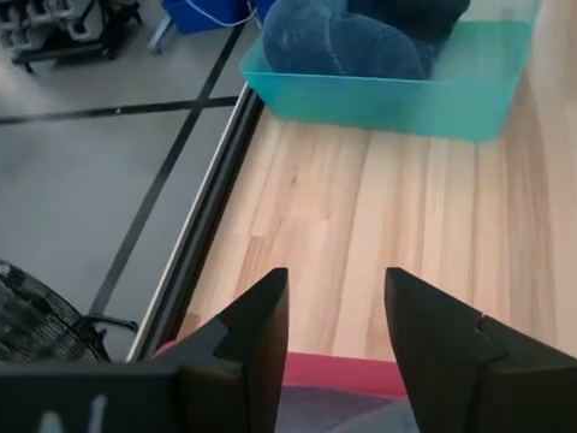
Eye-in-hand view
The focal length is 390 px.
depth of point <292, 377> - 9.2in.
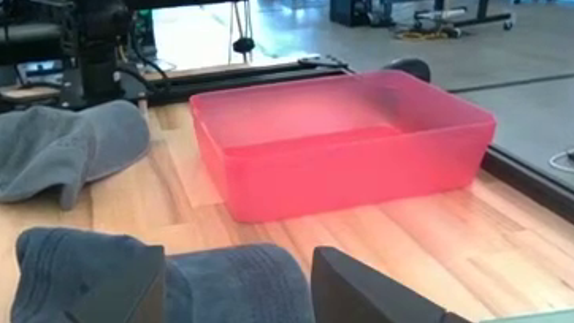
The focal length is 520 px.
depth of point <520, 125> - 108.9in.
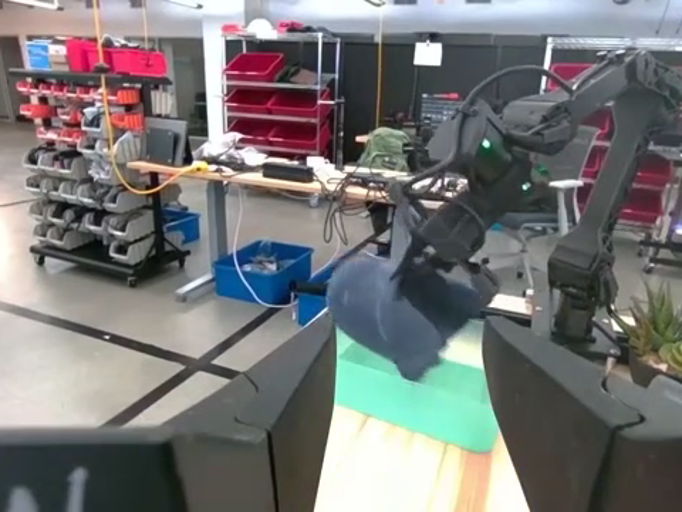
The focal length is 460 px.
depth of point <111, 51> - 102.6in.
